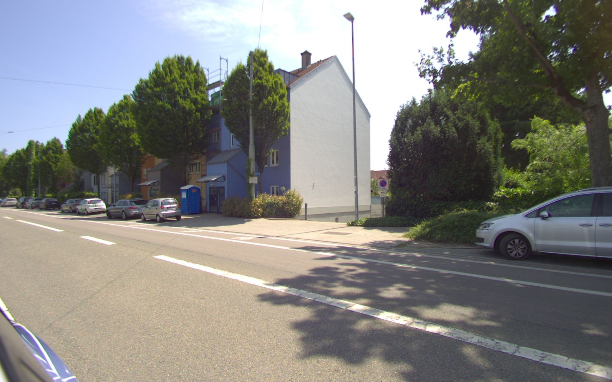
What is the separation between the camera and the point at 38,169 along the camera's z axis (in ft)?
171

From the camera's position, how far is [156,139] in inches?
1017

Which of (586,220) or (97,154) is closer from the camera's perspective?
(586,220)

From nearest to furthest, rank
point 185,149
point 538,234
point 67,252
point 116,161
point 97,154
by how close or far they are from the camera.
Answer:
point 538,234
point 67,252
point 185,149
point 116,161
point 97,154

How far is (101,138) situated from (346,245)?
112ft

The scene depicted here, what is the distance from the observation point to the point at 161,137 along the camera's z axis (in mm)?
25889

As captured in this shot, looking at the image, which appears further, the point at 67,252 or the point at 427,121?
the point at 427,121

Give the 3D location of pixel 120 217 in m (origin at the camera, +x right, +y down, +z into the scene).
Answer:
(-14.03, 1.94, 24.25)

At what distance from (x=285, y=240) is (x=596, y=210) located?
8.49 metres

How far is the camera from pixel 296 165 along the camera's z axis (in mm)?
24231

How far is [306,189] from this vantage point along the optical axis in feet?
82.3

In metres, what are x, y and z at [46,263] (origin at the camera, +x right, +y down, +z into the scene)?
(-5.69, 1.56, 7.01)

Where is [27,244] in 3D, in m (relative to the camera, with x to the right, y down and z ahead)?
(-8.72, 1.63, 9.96)

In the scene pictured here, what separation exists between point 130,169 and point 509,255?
37.8 metres

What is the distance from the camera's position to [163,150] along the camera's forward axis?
26.3 meters

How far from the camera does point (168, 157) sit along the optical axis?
27.4 metres

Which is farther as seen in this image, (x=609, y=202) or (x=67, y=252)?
(x=67, y=252)

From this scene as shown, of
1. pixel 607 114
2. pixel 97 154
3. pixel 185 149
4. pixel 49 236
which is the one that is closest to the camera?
pixel 607 114

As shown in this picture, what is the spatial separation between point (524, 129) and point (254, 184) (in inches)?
775

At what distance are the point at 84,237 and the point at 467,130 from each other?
53.2 ft

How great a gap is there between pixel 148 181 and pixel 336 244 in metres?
29.2

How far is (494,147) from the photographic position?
15456 millimetres

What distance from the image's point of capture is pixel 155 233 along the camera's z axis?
13577mm
